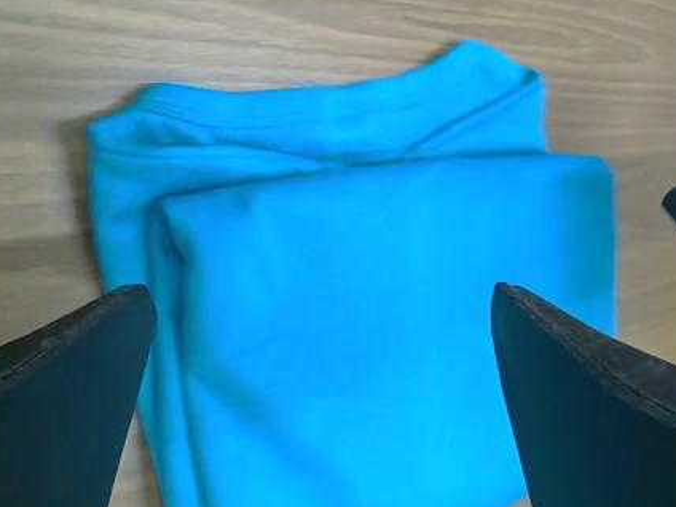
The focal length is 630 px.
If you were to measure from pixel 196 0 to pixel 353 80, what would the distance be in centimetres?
7.4

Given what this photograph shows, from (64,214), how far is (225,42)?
8.6 cm

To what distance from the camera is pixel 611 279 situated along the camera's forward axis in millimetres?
359

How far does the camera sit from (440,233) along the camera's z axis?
0.280 metres

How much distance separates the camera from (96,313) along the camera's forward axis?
12.1 cm

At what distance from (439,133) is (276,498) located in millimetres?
174

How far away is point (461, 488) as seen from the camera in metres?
0.310

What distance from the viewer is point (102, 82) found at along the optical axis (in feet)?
0.690

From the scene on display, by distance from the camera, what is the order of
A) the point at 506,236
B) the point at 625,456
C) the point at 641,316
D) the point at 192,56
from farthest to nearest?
the point at 641,316
the point at 506,236
the point at 192,56
the point at 625,456

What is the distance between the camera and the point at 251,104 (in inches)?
9.42

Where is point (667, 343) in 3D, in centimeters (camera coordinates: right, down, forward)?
(23.6, 6.4, 44.4)

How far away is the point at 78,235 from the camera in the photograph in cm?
21.4

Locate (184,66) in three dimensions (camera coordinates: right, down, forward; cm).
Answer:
(-5.6, -6.8, 22.5)

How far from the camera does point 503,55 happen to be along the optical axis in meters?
0.307

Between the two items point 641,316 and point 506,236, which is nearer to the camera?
point 506,236

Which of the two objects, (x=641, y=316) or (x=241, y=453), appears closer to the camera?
(x=241, y=453)

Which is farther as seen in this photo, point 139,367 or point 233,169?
point 233,169

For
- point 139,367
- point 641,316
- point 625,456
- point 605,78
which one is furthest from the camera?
point 641,316

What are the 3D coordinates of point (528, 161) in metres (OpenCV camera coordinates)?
(0.095, -0.046, 0.308)

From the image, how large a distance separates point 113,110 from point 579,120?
0.260 m

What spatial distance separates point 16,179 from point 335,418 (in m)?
0.150

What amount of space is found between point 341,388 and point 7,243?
136 millimetres

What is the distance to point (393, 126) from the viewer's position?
27.9 centimetres
